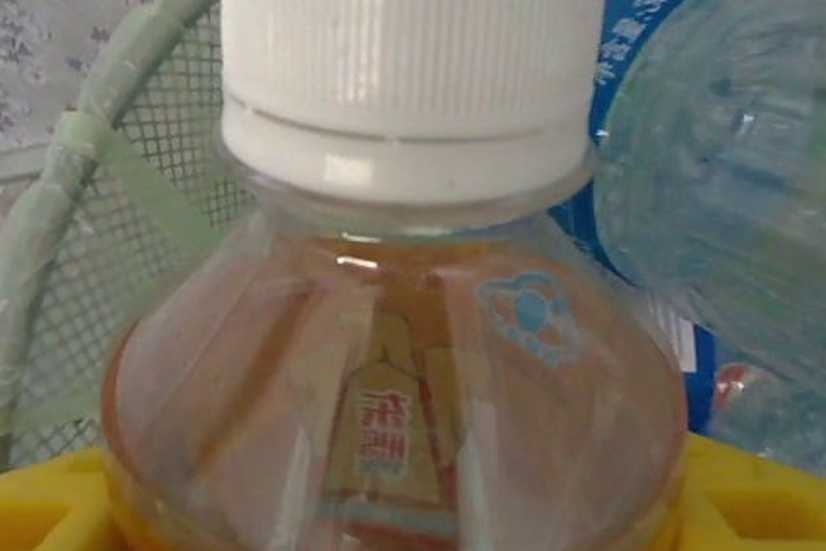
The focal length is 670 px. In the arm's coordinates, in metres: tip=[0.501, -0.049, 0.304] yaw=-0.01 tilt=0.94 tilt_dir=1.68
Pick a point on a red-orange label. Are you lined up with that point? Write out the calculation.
Red-orange label: at (401, 360)
Going straight down, the gripper lands at: (384, 457)
Offset right in the picture ≈ 0.007 m
Offset up in the picture ≈ 0.004 m
Picture right, in the arm's axes = (cos(yaw), sin(yaw)) = (cos(-0.01), sin(-0.01)) = (1.000, -0.010)
Picture up, in the arm's axes = (-sin(yaw), cos(yaw)) = (0.010, 1.000)
Move = offset right × picture right + offset up × picture up = 0.007 × (1.000, -0.010) + 0.004 × (0.010, 1.000) = (0.007, 0.004) m
New position = tip + move = (0.501, -0.049) + (0.007, 0.004) = (0.508, -0.045) m
Distance to move = √(0.007² + 0.004²) = 0.008 m
Lined up (within 0.02 m)? 0.008 < 0.02, so yes
